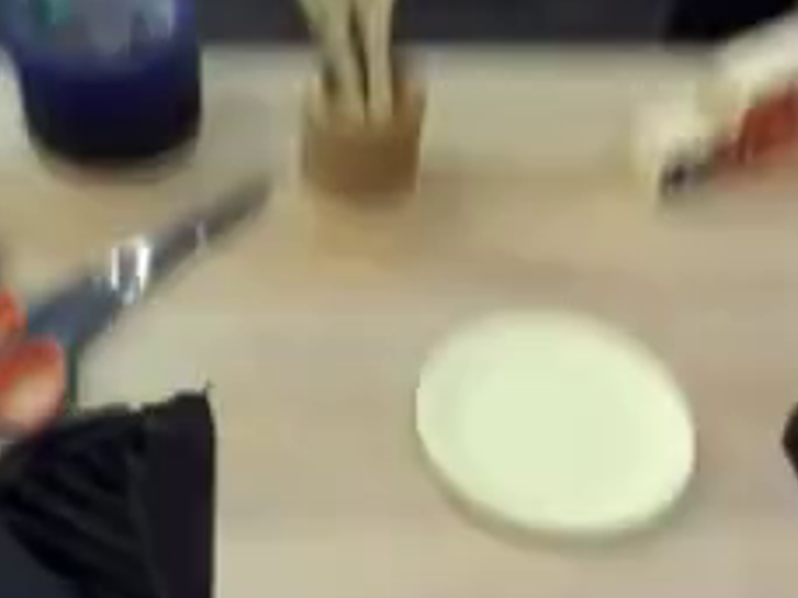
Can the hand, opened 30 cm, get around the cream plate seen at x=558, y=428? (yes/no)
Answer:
yes
